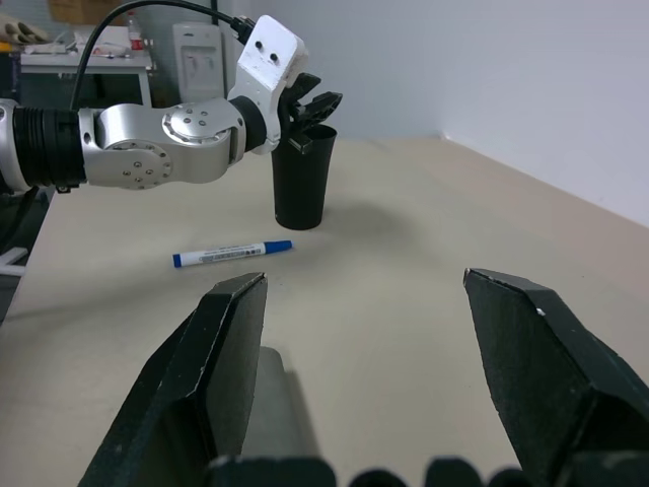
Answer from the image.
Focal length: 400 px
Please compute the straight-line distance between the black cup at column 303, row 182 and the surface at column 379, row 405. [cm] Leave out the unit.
25.8

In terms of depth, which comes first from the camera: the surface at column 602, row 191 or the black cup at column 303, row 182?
black cup at column 303, row 182

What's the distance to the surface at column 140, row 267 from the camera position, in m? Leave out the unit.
0.379

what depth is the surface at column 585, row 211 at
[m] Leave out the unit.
0.584

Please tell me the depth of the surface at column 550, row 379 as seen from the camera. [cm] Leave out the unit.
6.7

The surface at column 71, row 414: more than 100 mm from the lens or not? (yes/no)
Yes.

